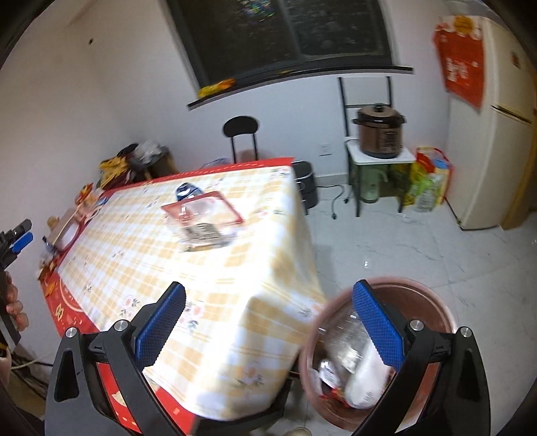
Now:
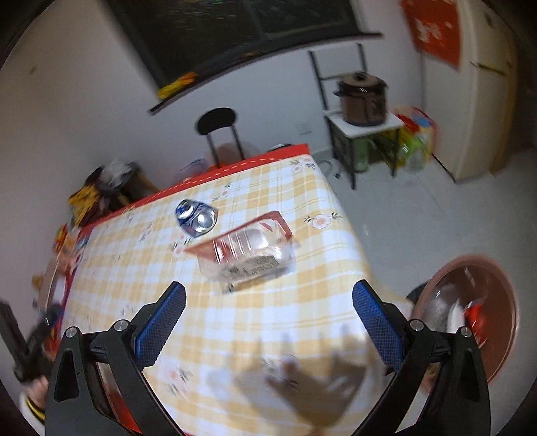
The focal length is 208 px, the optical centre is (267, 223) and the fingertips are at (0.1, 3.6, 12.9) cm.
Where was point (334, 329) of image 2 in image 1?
[232, 287]
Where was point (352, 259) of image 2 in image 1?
[272, 243]
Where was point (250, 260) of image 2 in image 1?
[199, 225]
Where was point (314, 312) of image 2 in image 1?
[228, 274]
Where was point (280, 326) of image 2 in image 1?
[205, 280]
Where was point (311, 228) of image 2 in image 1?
[256, 217]
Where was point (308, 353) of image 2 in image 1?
[212, 302]
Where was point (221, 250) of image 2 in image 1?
[184, 214]
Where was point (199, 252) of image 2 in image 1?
[169, 210]
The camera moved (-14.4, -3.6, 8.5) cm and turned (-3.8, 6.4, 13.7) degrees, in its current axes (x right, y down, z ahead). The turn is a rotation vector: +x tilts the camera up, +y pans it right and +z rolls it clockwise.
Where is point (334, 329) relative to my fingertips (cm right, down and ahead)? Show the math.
Same point in image 1: (232, 287)
Lens distortion: too large to triangulate
Estimated depth ≈ 21.8 cm
Right of the camera ≈ 8.2 cm
Down from the camera ≈ 12.9 cm
Offset = (right, down, depth) − fingertips = (8.2, 12.9, 21.8) − (0.1, 3.6, 12.9) = (8.1, 9.3, 8.9) cm
Between the fingers? no
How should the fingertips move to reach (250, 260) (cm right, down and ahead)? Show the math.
Same point in image 1: (199, 225)
Lens distortion: small
Corrected for the turn = (199, 225) rotated by (3.8, -6.4, -13.7) degrees = (173, 231)
Disparity in x = 173 − 250 = -77 px
Pixels from centre = 173 − 267 = -94 px
Depth = (focal length × move right − pixels from centre × move ahead) / disparity = (208 × (-14.4) − (-94) × 8.5) / (-77) = (-2995.2 − (-799)) / (-77) = -2196.2 / (-77) = 28.5 cm
Right of the camera = (x − centre x) × depth / focal length = (250 − 267) × 28.5 / 208 = -2.3 cm
Down from the camera = (y − centre y) × depth / focal length = (260 − 223) × 28.5 / 208 = 5.1 cm
Offset = (right, down, depth) − fingertips = (-2.3, 5.1, 28.5) − (0.1, 3.6, 12.9) = (-2.4, 1.5, 15.6) cm
Between the fingers? no
